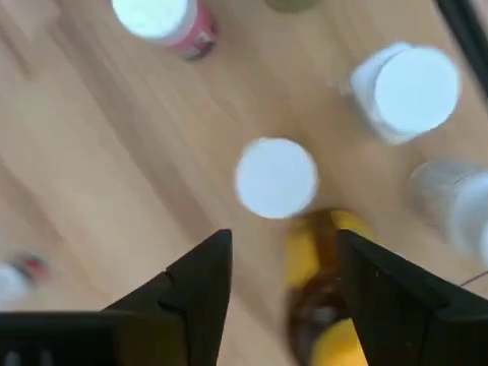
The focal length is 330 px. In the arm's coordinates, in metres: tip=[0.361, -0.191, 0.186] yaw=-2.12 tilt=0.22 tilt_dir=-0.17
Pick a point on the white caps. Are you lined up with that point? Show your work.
White caps: at (276, 178)
Going straight down, the gripper lands at: (288, 197)
Offset right in the image ≈ -0.007 m
Offset up in the image ≈ 0.011 m
Image right, in the arm's axes = (cos(yaw), sin(yaw)) = (cos(-2.12), sin(-2.12)) = (-0.522, -0.853)
Image up, in the arm's axes = (-sin(yaw), cos(yaw)) = (0.853, -0.522)
Move = offset right · image right + offset up · image up = -0.007 · (-0.522, -0.853) + 0.011 · (0.853, -0.522) = (0.013, 0.000) m
New position = tip + move = (0.361, -0.191) + (0.013, 0.000) = (0.374, -0.191) m
Length of the move = √(0.013² + 0.000²) = 0.013 m
Lined up (within 0.02 m)? 0.013 < 0.02, so yes
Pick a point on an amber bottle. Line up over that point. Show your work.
Amber bottle: at (320, 290)
Going straight down, the gripper lands at: (288, 197)
Offset right in the image ≈ 0.015 m
Offset up in the image ≈ -0.036 m
Image right, in the arm's axes = (cos(yaw), sin(yaw)) = (cos(-2.12), sin(-2.12)) = (-0.522, -0.853)
Image up, in the arm's axes = (-sin(yaw), cos(yaw)) = (0.853, -0.522)
Move = offset right · image right + offset up · image up = 0.015 · (-0.522, -0.853) + (-0.036) · (0.853, -0.522) = (-0.039, 0.006) m
New position = tip + move = (0.361, -0.191) + (-0.039, 0.006) = (0.322, -0.185) m
Length of the move = √((-0.039)² + 0.006²) = 0.039 m
Lined up to begin with (within 0.02 m)? 0.039 ≥ 0.02, so no
